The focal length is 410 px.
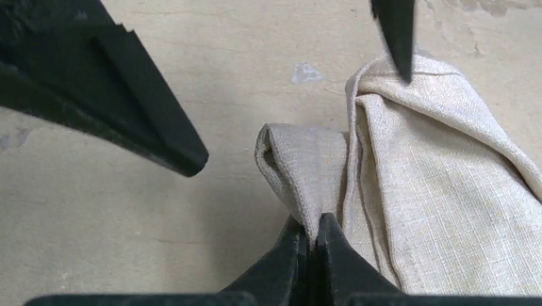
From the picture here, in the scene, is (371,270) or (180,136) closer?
(371,270)

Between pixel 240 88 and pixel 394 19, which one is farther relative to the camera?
pixel 240 88

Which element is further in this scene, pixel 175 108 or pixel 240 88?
pixel 240 88

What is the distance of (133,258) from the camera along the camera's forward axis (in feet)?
0.552

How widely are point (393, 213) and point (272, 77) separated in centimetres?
10.4

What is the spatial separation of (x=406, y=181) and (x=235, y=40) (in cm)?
13.1

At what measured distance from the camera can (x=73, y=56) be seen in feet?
0.381

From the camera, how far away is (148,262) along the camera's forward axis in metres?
0.167

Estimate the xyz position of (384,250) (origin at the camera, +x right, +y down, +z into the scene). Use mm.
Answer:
(46, 40, 160)

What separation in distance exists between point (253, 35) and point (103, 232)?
137mm

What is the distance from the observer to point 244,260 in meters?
0.168

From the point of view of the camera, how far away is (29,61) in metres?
0.101

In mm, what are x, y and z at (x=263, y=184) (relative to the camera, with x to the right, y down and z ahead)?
(-3, 14, 189)

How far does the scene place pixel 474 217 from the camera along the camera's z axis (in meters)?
0.162

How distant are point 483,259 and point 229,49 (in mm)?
170

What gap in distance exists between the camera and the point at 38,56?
0.105 metres

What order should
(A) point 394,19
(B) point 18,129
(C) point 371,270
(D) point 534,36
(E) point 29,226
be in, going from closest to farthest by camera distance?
(C) point 371,270, (A) point 394,19, (E) point 29,226, (B) point 18,129, (D) point 534,36

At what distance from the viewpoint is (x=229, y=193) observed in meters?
0.186

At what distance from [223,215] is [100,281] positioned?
0.176ft

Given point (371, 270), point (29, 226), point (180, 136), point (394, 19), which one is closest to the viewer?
point (371, 270)

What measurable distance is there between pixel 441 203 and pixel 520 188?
0.118 feet

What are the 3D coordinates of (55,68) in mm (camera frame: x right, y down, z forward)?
(-53, -21, 108)

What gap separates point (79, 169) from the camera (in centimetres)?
19.1
